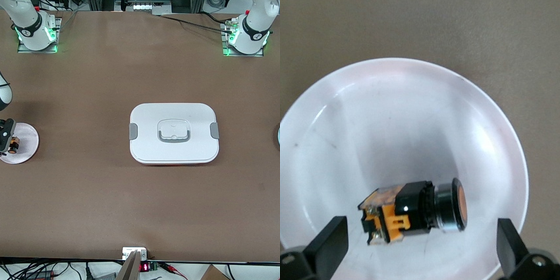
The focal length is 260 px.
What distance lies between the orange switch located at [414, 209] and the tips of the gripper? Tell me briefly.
The distance from the fingertips to the orange switch located at [414, 209] is 1.3 centimeters.
